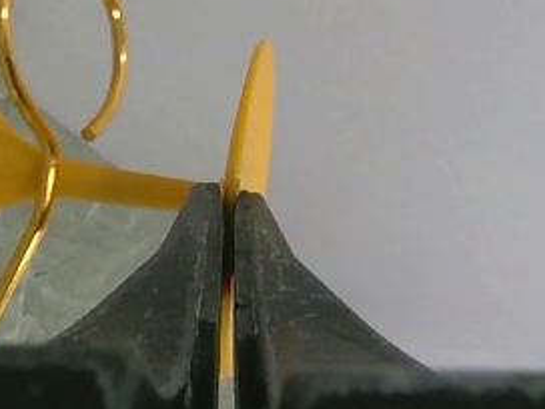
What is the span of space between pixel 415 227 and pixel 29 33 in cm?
38.1

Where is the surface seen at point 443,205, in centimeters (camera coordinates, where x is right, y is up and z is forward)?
(13.9, 0.1, 65.1)

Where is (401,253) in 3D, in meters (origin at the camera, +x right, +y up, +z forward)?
(0.126, -0.046, 0.789)

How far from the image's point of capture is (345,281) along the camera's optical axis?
92.3cm

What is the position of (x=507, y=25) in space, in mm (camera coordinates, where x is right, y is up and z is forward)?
(123, 94, 405)

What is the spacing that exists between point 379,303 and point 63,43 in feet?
1.948

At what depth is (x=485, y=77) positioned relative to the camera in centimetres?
45.6

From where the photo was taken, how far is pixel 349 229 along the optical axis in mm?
758

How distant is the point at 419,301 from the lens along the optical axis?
94.0 centimetres

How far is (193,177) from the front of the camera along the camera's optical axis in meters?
0.707

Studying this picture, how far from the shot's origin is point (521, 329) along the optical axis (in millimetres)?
967

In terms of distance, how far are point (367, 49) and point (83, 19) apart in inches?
7.00

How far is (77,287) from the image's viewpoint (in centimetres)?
66.5

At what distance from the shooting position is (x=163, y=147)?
0.653m

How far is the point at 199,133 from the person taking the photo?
0.614 metres
